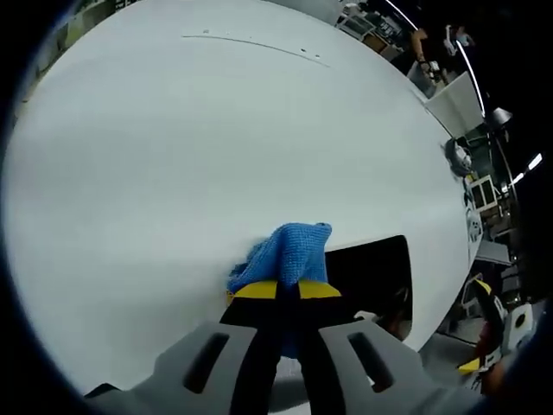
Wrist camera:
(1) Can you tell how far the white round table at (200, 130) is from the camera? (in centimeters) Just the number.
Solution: 15.2
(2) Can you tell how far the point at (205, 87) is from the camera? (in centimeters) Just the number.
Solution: 17.0
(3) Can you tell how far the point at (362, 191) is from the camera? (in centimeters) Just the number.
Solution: 20.8
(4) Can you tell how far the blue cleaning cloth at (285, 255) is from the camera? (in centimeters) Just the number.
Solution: 11.6
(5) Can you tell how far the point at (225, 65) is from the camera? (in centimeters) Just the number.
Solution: 19.6
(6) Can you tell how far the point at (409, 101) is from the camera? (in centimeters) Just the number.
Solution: 51.9
